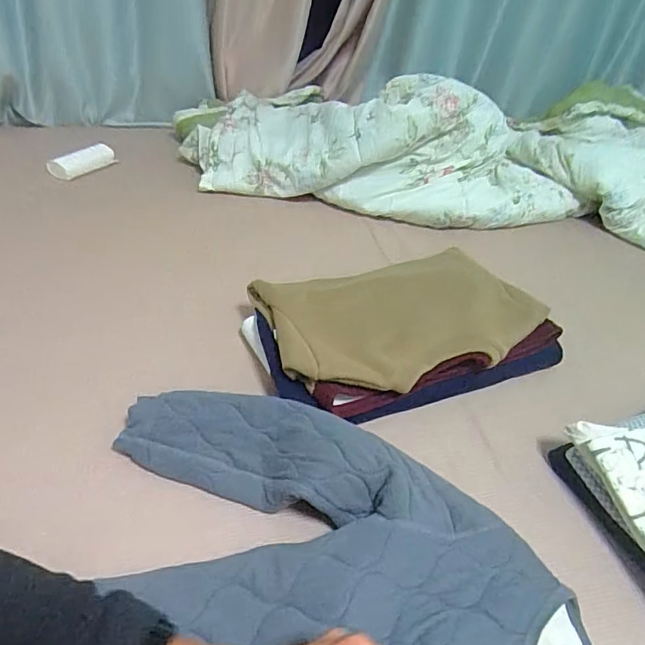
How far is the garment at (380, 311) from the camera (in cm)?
68.4
